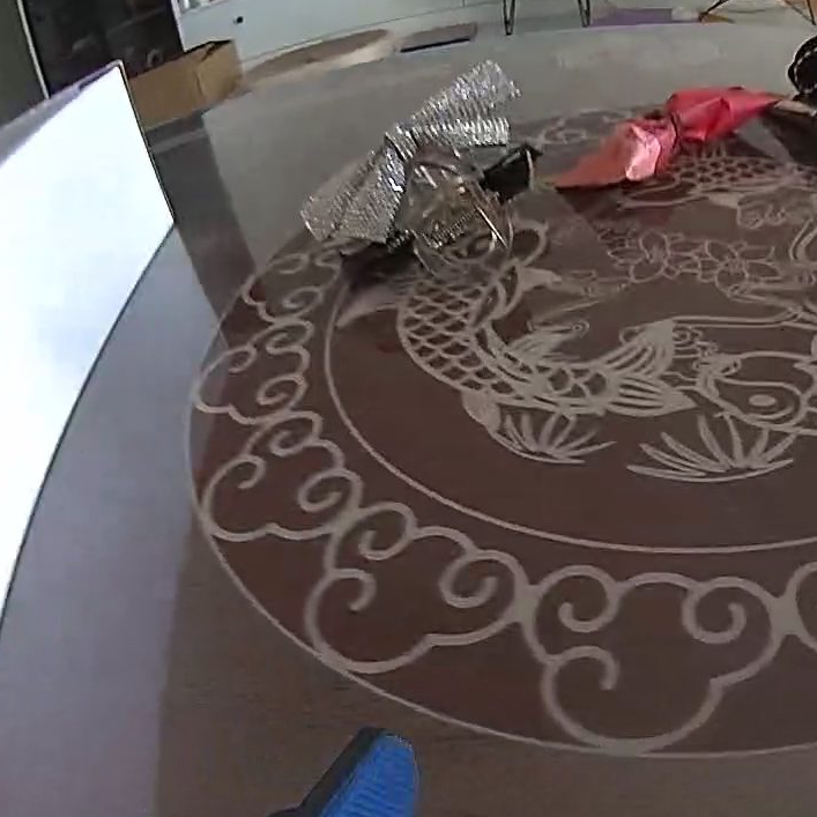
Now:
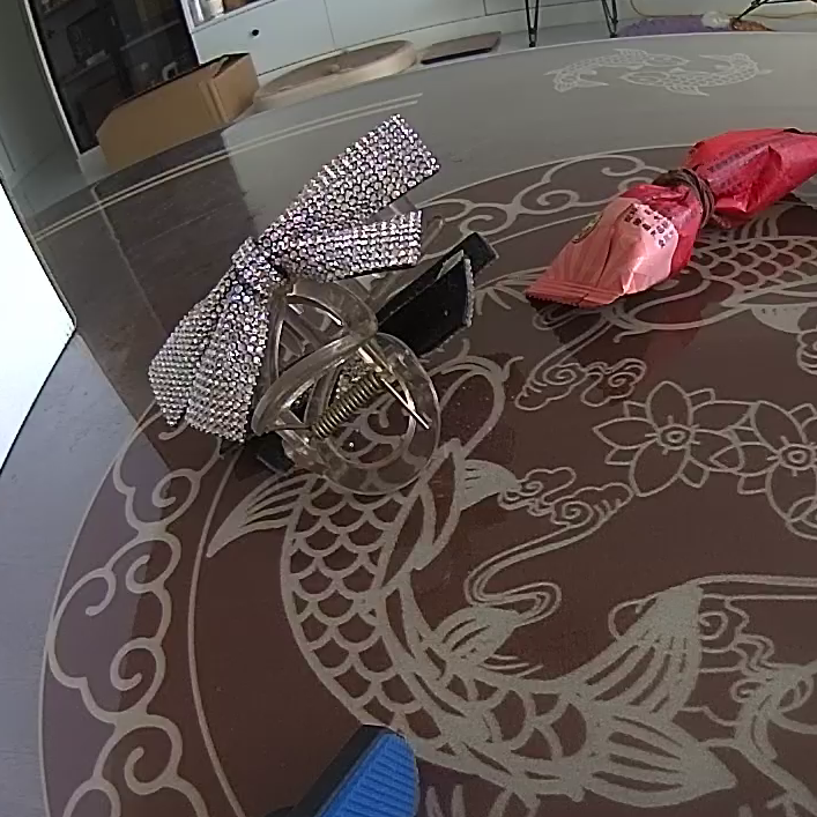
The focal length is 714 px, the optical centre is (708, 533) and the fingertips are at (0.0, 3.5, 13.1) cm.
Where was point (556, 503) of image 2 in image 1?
[584, 286]
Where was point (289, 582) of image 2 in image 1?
[404, 332]
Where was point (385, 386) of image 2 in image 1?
[481, 218]
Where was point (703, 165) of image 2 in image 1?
[676, 108]
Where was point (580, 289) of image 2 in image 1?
[596, 178]
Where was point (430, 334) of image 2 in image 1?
[504, 194]
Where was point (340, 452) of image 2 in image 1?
[446, 258]
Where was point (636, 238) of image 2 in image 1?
[633, 146]
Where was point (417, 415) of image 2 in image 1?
[499, 236]
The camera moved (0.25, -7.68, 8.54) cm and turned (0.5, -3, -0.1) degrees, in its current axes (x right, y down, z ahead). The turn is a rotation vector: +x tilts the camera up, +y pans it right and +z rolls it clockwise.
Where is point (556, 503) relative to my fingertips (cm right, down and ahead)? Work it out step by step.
Match in image 1: (584, 286)
Lens distortion: too large to triangulate
Depth: about 15.0 cm
Right of the camera = (x - centre x) * depth / focal length = (556 - 708) * 15.0 / 714 = -3.2 cm
Down from the camera = (y - centre y) * depth / focal length = (503 - 533) * 15.0 / 714 = -0.6 cm
From the fingertips = (right, down, depth) - fingertips = (-3.2, -0.6, 15.0) - (0.0, 3.5, 13.1) = (-3.2, -4.1, 1.9) cm
Between the fingers? no
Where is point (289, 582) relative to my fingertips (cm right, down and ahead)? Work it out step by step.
Match in image 1: (404, 332)
Lens distortion: too large to triangulate
Depth: about 13.8 cm
Right of the camera: about -9.3 cm
Down from the camera: about 1.1 cm
From the fingertips = (right, down, depth) - fingertips = (-9.3, 1.1, 13.8) - (0.0, 3.5, 13.1) = (-9.3, -2.4, 0.7) cm
Between the fingers? no
